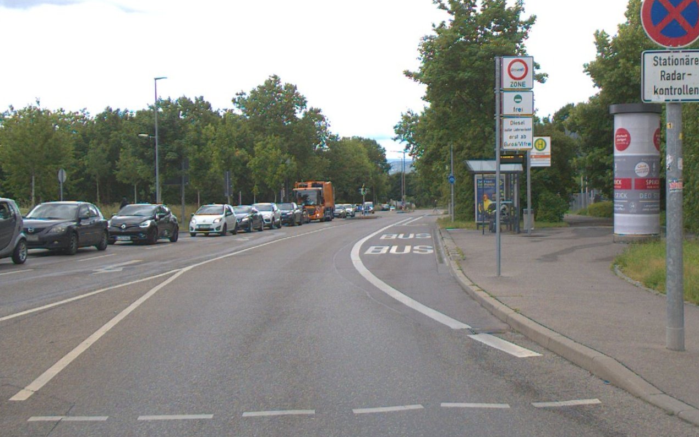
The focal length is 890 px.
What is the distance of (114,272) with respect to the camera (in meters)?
19.2

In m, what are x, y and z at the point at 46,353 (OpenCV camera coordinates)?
(-3.02, 1.28, 9.19)

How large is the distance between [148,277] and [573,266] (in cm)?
869

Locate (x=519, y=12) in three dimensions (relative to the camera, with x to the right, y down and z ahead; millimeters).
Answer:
(7993, -9232, 41126)

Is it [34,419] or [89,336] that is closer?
[34,419]

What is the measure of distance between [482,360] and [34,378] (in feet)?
13.2

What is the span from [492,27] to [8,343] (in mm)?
35403

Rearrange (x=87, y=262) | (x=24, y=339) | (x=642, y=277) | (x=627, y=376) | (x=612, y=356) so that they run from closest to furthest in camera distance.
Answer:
(x=627, y=376)
(x=612, y=356)
(x=24, y=339)
(x=642, y=277)
(x=87, y=262)

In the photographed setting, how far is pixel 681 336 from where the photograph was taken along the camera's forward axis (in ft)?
30.2

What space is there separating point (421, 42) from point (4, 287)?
2986 centimetres

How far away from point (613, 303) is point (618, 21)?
37.2 metres

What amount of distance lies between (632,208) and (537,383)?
68.1 feet

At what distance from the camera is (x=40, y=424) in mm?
6466

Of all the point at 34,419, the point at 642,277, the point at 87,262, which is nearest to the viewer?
the point at 34,419

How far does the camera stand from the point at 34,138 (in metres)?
49.8

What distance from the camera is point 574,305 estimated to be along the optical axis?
11.8m

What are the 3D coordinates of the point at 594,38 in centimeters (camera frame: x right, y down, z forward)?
(1221, -852, 4323)

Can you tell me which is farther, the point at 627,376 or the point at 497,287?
the point at 497,287

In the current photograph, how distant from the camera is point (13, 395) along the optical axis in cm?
743

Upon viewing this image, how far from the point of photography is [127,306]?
1307 centimetres

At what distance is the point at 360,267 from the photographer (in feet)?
66.9

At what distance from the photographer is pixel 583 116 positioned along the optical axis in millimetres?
44373

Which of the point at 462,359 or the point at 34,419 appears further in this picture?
the point at 462,359
